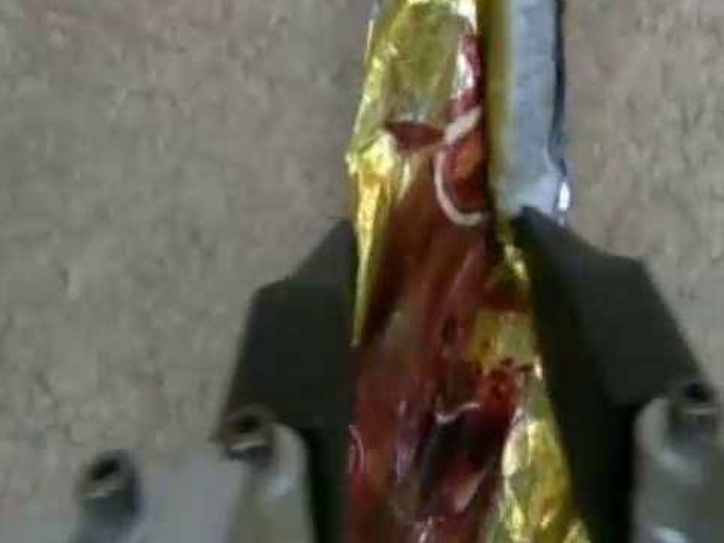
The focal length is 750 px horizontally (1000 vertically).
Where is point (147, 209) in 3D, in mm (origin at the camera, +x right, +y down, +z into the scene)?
(-41, -9, 144)

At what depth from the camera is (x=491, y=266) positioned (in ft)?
0.412

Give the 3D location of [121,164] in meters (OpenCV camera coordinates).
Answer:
(-0.046, -0.016, 0.144)

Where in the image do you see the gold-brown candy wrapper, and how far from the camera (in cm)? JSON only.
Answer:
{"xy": [446, 103], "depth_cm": 12.6}

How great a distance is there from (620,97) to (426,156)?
0.163ft

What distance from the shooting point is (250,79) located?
5.76 inches

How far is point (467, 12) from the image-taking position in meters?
0.126

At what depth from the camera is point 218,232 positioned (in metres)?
0.144

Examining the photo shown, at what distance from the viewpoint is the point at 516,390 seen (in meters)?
0.125

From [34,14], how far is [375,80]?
7.1 cm

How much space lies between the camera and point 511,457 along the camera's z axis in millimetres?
125

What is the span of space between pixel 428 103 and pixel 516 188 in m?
0.018

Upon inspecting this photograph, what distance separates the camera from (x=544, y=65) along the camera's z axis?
0.122 metres

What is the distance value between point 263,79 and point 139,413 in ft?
0.174

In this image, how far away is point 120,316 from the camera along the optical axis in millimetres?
143
